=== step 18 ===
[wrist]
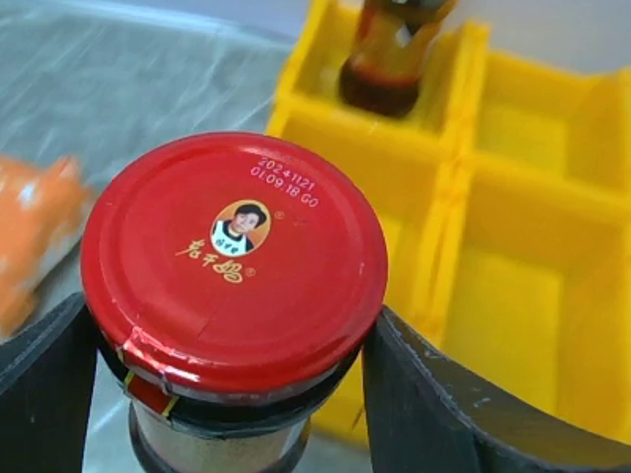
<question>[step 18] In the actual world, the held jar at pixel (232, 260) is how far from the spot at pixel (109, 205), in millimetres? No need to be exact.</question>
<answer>Roughly 32 mm.</answer>
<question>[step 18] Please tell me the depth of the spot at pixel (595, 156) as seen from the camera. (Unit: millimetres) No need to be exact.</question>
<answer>Roughly 465 mm.</answer>
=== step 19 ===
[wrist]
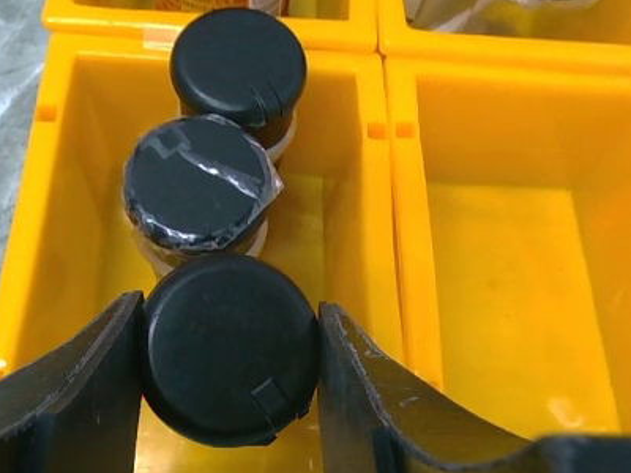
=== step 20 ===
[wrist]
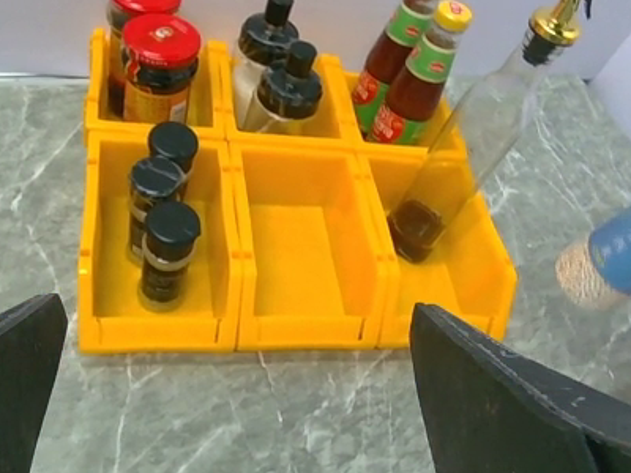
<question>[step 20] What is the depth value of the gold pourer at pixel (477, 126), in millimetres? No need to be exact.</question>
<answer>Roughly 499 mm.</answer>
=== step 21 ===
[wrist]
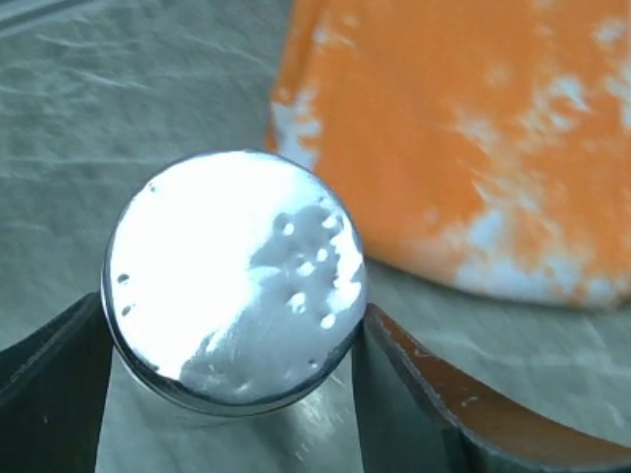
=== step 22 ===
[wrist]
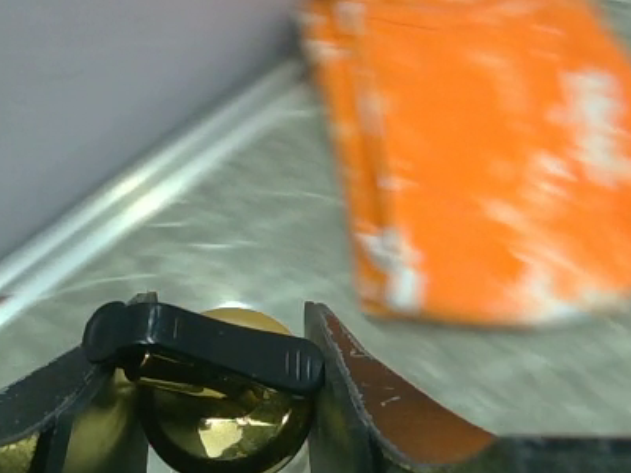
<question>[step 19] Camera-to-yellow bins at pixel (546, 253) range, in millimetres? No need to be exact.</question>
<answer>Roughly 290 mm.</answer>
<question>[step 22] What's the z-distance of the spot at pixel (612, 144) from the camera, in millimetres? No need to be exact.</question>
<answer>Roughly 429 mm.</answer>
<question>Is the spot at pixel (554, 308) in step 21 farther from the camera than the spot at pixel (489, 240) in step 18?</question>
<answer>No.</answer>
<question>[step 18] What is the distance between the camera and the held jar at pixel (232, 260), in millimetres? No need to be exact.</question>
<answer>Roughly 123 mm.</answer>
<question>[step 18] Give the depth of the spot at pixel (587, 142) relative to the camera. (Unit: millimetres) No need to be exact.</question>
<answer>Roughly 484 mm.</answer>
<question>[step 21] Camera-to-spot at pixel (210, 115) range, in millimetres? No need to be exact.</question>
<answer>Roughly 315 mm.</answer>
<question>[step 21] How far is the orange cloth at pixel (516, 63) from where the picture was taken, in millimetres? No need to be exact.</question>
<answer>Roughly 308 mm.</answer>
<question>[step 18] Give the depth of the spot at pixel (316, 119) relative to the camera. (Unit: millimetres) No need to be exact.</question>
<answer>Roughly 390 mm.</answer>
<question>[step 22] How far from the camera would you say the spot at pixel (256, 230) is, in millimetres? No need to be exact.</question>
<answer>Roughly 419 mm.</answer>
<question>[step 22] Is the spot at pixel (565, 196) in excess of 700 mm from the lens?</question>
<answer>No.</answer>
